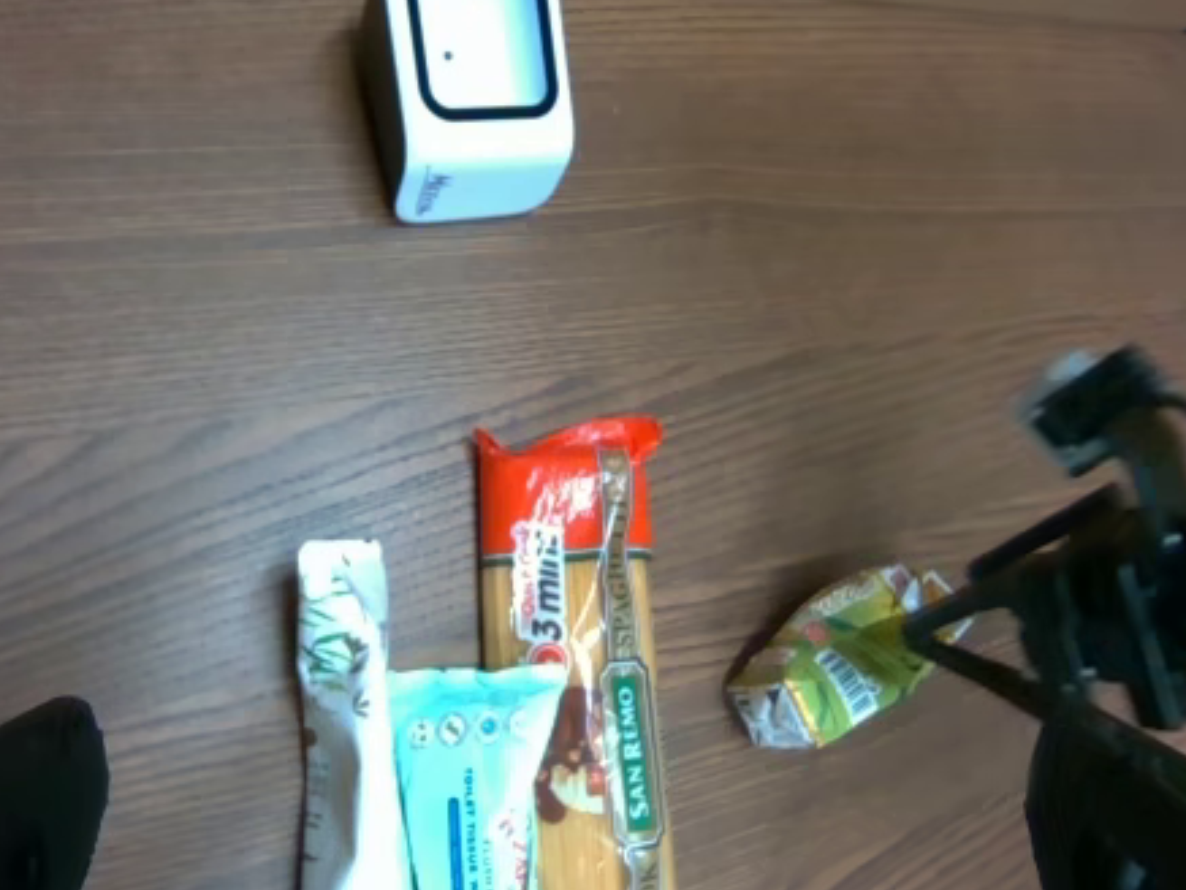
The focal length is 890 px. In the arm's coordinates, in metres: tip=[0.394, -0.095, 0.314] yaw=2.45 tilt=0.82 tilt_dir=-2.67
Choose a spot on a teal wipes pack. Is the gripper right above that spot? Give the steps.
Teal wipes pack: at (473, 717)
Where the gripper would land: (257, 698)
Offset right in the image ≈ 0.085 m
Offset up in the image ≈ -0.007 m
Image right, in the arm's axes = (cos(yaw), sin(yaw)) = (cos(2.45), sin(2.45)) = (-0.770, 0.638)
Image up, in the arm's axes = (-sin(yaw), cos(yaw)) = (-0.638, -0.770)
Move = offset right × image right + offset up × image up = 0.085 × (-0.770, 0.638) + (-0.007) × (-0.638, -0.770) = (-0.061, 0.060) m
Target = tip + move = (0.394, -0.095) + (-0.061, 0.060) = (0.333, -0.035) m
Distance to move = √((-0.061)² + 0.060²) = 0.086 m
Lined up (within 0.02 m)? 0.086 ≥ 0.02, so no
